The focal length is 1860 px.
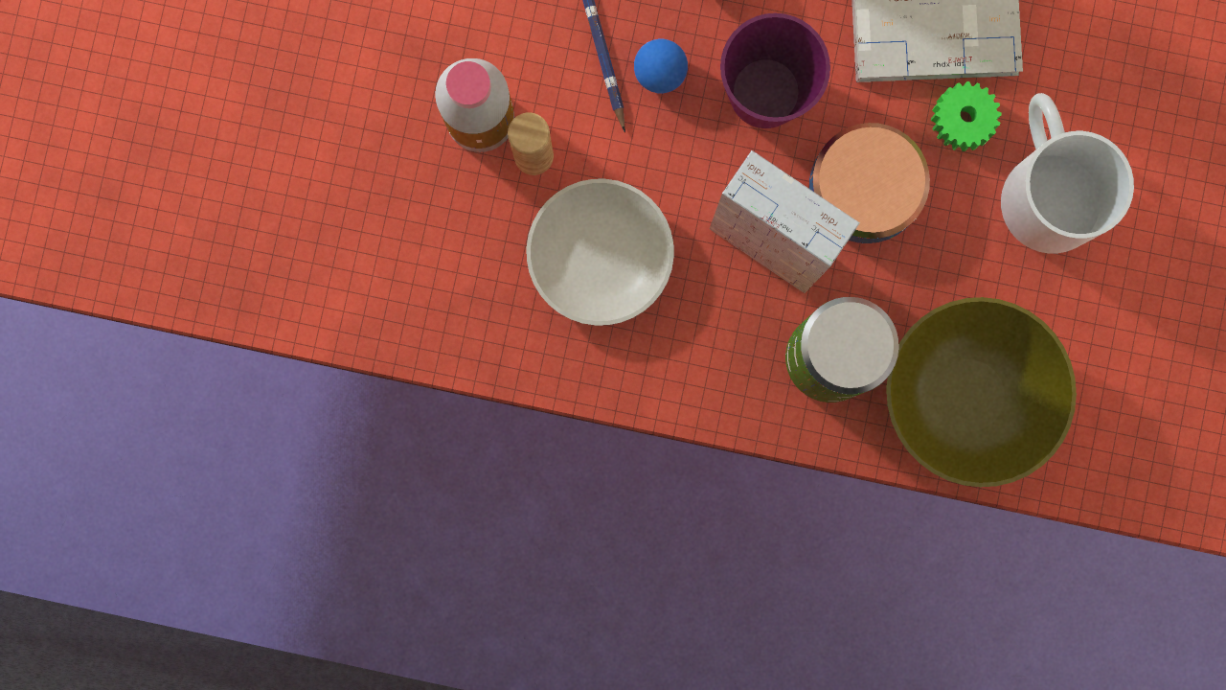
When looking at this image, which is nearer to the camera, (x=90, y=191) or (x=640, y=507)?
(x=90, y=191)

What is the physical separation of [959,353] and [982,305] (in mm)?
51

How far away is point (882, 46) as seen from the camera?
1376mm

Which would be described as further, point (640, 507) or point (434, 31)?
point (640, 507)

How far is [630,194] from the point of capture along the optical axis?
53.63 inches

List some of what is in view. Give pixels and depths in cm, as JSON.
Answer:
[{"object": "gear", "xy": [972, 105], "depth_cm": 136.7}, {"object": "bottle", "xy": [475, 104], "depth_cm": 127.2}]

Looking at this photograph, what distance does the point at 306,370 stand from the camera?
2.088 m

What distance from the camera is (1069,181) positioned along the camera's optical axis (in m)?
1.379

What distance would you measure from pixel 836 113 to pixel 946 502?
2.622 feet

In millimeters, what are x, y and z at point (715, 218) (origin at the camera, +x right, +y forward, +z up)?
(72, 1320, 90)

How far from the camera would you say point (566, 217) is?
4.504 ft

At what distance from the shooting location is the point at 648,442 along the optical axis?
6.830 ft

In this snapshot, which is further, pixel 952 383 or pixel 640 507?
pixel 640 507

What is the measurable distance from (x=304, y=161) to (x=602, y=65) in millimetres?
233

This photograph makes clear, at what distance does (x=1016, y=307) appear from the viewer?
1324mm

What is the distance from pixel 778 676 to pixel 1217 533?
78.0 centimetres

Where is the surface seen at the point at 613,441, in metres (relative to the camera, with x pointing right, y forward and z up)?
(0.001, 2.082, -0.108)

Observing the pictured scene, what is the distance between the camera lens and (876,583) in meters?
2.070
